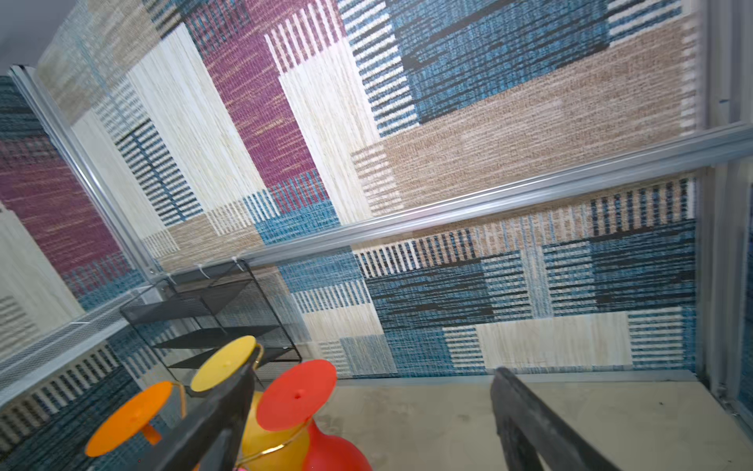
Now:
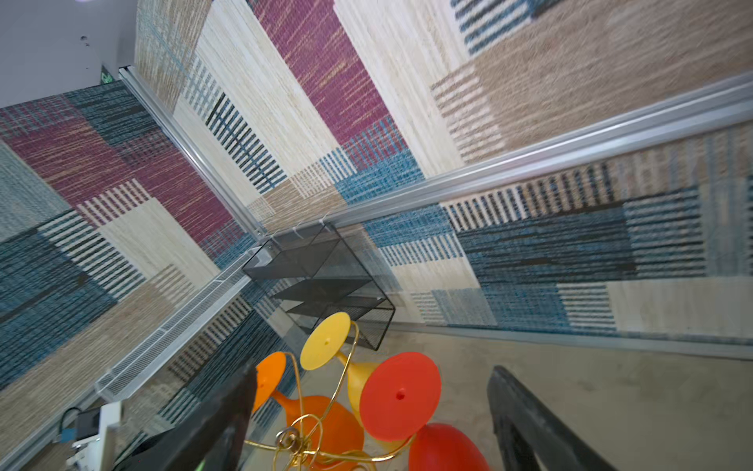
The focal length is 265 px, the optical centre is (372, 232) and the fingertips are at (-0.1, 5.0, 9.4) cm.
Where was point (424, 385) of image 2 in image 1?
[322, 385]
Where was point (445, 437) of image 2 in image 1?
[337, 447]
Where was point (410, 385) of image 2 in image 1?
[308, 387]
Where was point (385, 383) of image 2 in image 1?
[285, 387]
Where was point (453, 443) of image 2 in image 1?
[343, 451]
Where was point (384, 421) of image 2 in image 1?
[279, 416]
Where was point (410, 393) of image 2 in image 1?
[307, 393]
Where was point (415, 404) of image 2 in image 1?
[311, 399]
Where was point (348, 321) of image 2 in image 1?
[252, 343]
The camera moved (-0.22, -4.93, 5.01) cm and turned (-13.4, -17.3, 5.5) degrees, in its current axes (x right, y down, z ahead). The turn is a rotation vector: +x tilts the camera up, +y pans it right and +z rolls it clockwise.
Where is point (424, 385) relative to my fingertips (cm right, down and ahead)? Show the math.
Same point in image 1: (322, 385)
Lens distortion: small
With the camera's turn undone = (322, 385) rotated by (13.4, 17.3, -5.5) degrees = (415, 310)
Parallax in y = 310 - 385 = -75 px
Pixels from centre = 310 - 232 = 78 px
Depth = (focal length * move down - pixels from centre * move ahead) / parallax = (265 * (-4.93) - 78 * 5.01) / (-75) = (-1306.45 - 390.78) / (-75) = -1697.23 / (-75) = 22.6 cm
Right of the camera ≈ 4.5 cm
Down from the camera ≈ 12.2 cm
From the fingertips = (right, down, depth) - fingertips = (4.5, 12.2, 22.6) - (-0.1, 5.0, 9.4) = (4.6, 7.2, 13.2) cm
Between the fingers? no
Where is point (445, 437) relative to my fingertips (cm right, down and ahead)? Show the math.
Same point in image 1: (337, 447)
Lens distortion: small
With the camera's turn undone = (337, 447) rotated by (13.4, 17.3, -5.5) degrees = (433, 360)
Parallax in y = 360 - 437 = -77 px
Pixels from centre = 360 - 232 = 128 px
Depth = (focal length * move down - pixels from centre * move ahead) / parallax = (265 * (-4.93) - 128 * 5.01) / (-77) = (-1306.45 - 641.28) / (-77) = -1947.73 / (-77) = 25.3 cm
Right of the camera ≈ 7.0 cm
Down from the camera ≈ 18.4 cm
From the fingertips = (right, down, depth) - fingertips = (7.0, 18.4, 25.3) - (-0.1, 5.0, 9.4) = (7.1, 13.4, 15.9) cm
Between the fingers? no
